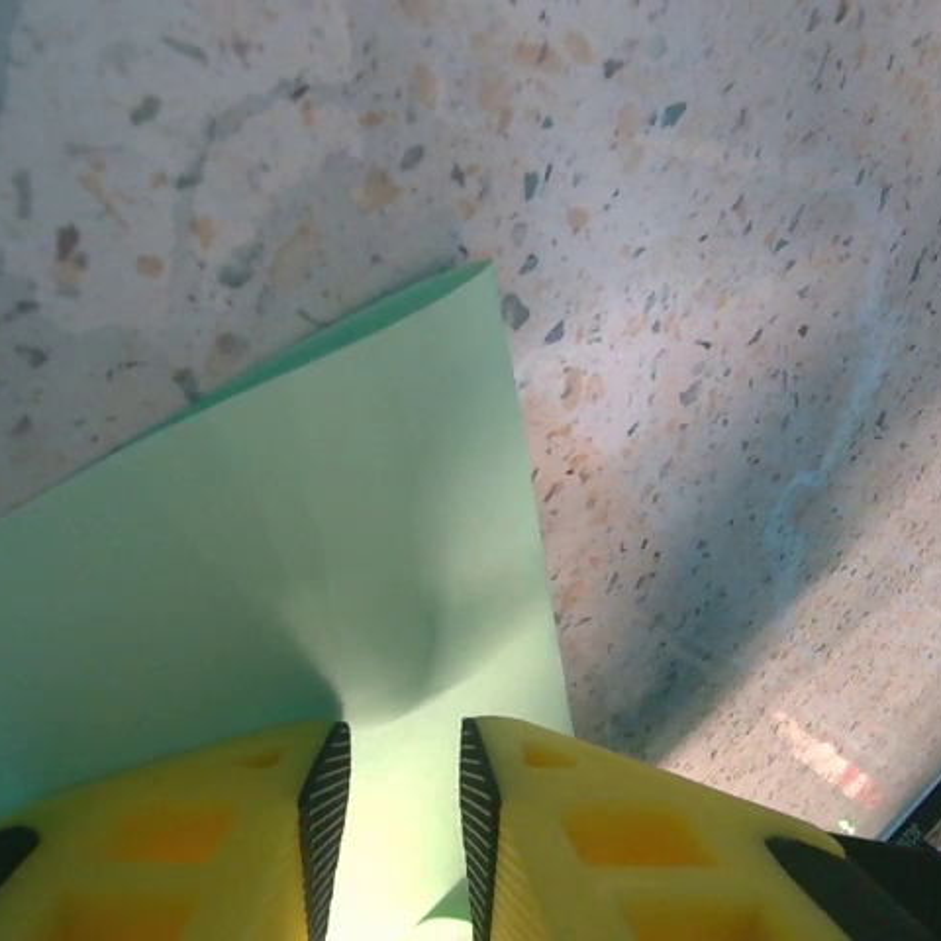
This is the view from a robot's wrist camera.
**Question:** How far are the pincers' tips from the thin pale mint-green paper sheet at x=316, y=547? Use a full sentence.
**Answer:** The straight-line distance between the gripper tips and the thin pale mint-green paper sheet is 3.2 centimeters.

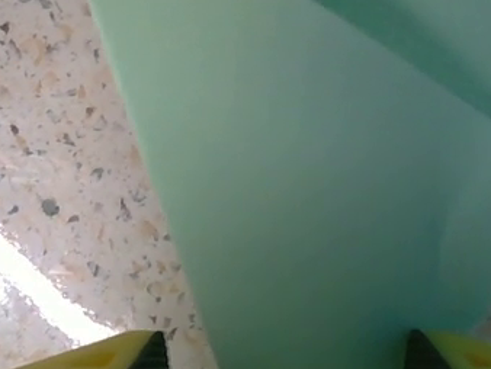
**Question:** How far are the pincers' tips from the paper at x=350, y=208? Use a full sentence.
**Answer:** The straight-line distance between the gripper tips and the paper at x=350, y=208 is 2.8 centimeters.

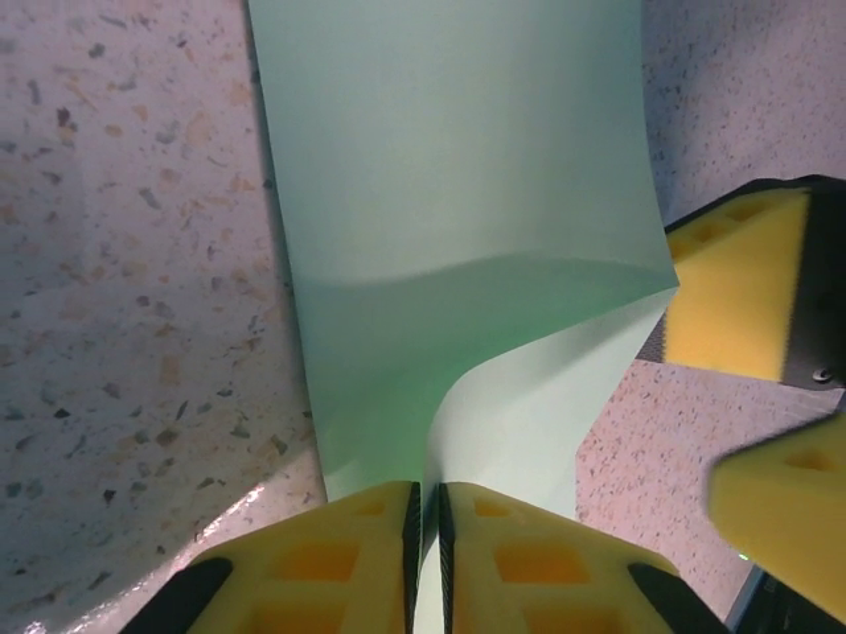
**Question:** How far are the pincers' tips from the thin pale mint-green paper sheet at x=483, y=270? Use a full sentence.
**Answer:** The straight-line distance between the gripper tips and the thin pale mint-green paper sheet is 5.7 centimeters.

